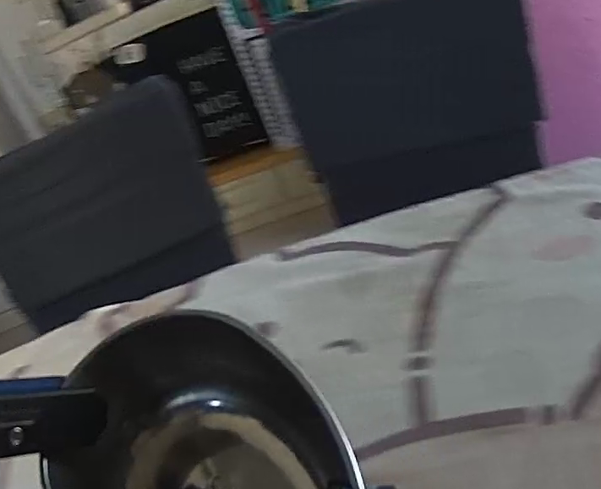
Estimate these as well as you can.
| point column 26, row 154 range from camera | 86.8cm. |
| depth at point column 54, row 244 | 93.7cm. |
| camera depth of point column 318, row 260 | 51.6cm. |
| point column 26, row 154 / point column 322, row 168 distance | 46.7cm. |
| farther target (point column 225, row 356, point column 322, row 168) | Point column 322, row 168. |
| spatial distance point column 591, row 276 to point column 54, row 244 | 79.9cm. |
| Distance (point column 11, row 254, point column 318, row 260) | 63.2cm. |
